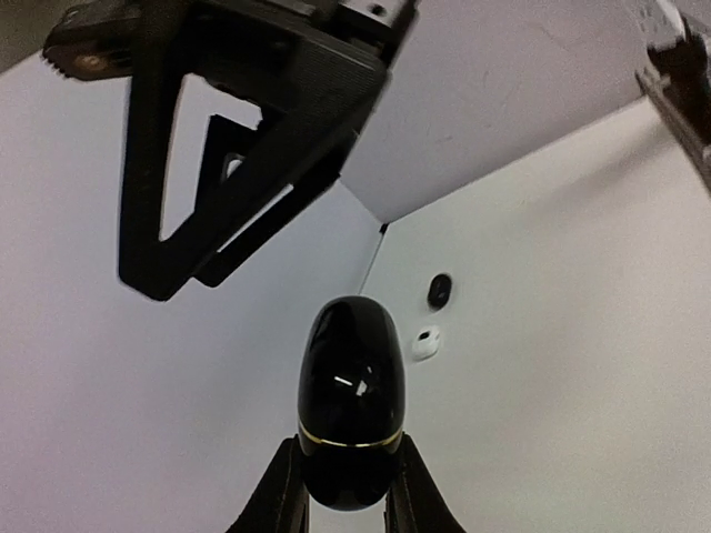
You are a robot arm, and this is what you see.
* **depth at the spot at (240, 109):** 0.835m
* **range to the charging case near (350, 378):** 0.072m
* **more distant of the spot at (252, 250) / the spot at (340, 385):** the spot at (252, 250)
* **the spot at (672, 228) z distance from camera:** 0.340m
* **farther from viewpoint the spot at (260, 413) vs the spot at (42, 307):** the spot at (260, 413)
* **the spot at (596, 385) observed depth:** 0.316m
* **estimated 3D distance, the spot at (252, 250) to the charging case near (350, 378):** 0.111m
* **the spot at (596, 385) → the spot at (672, 228) length:** 0.221m
